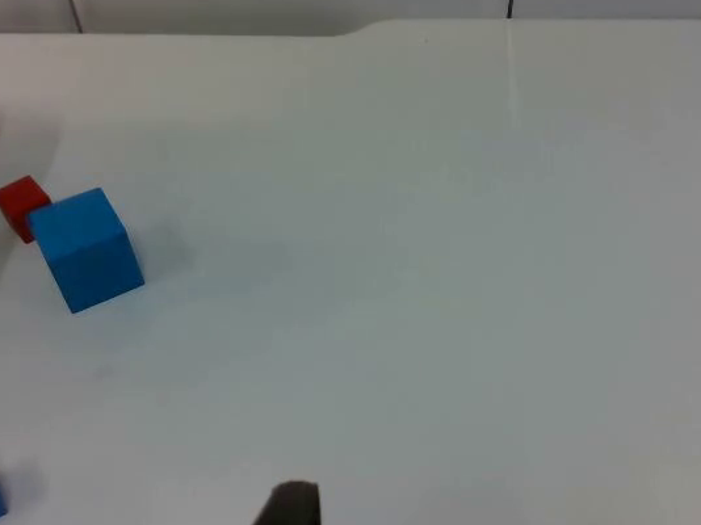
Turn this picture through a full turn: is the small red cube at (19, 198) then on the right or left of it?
Left.
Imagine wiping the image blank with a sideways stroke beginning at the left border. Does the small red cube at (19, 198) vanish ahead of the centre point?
Yes.
